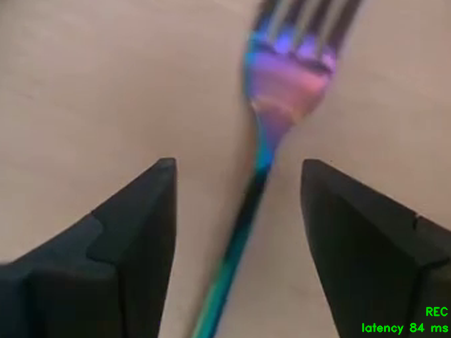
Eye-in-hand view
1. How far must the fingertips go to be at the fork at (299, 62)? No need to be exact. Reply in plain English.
4cm away.
